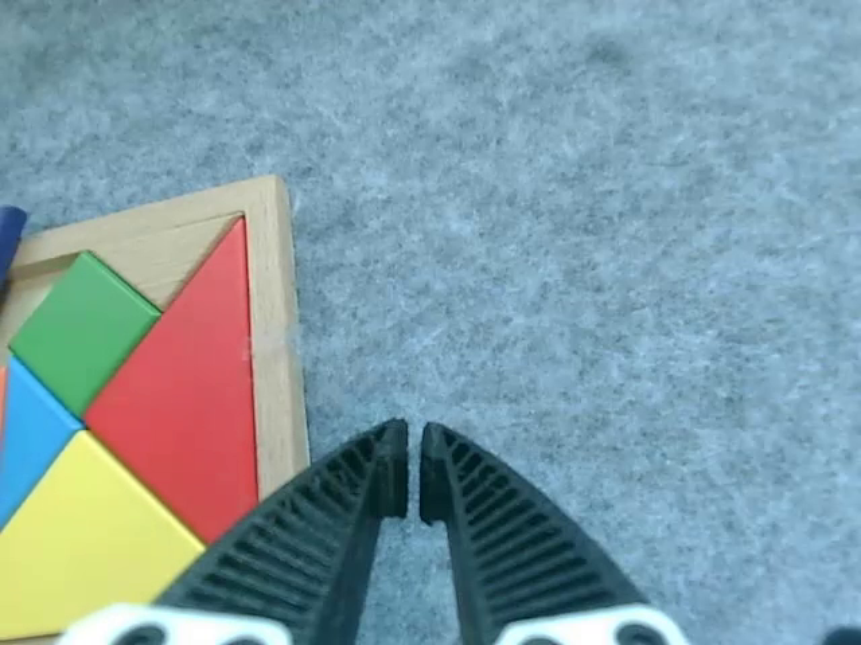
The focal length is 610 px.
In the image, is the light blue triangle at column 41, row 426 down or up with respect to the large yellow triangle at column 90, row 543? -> Up.
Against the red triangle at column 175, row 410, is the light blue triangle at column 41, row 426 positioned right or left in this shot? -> Left.
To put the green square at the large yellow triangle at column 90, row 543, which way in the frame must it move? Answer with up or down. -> Down.
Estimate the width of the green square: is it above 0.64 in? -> Yes.
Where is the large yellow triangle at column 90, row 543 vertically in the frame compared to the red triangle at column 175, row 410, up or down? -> Down.
